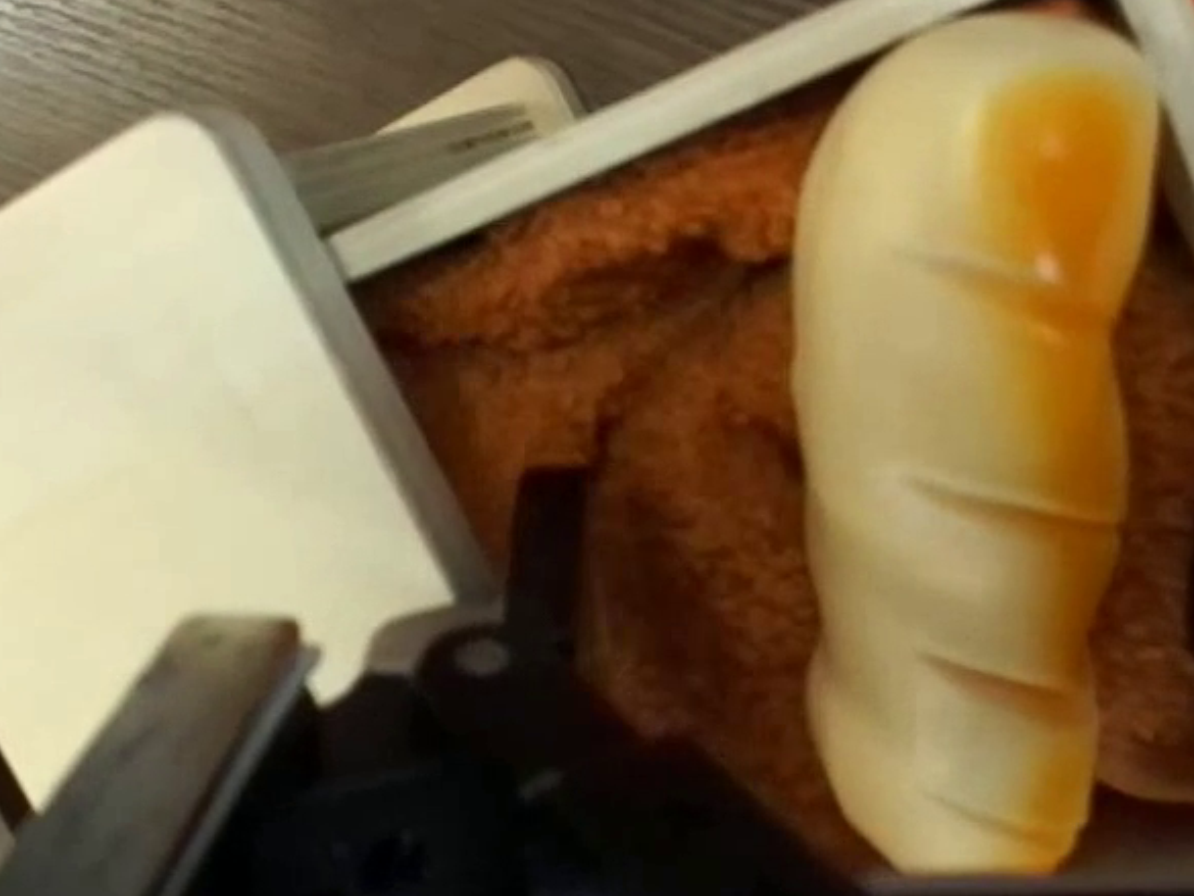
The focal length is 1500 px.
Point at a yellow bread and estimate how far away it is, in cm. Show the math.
Pixel: (976, 194)
Opposite edges: (801, 425), (1126, 455)
Span in the image = sqrt((1126 - 801)^2 + (455 - 425)^2) = 326 px
Actual span: about 3.2 cm
Distance from the camera = focal length * actual span / span in the image = 1500 * 3.2 / 326 = 14.7 cm
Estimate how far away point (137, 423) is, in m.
0.165
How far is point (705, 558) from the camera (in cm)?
17.1
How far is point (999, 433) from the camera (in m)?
0.141
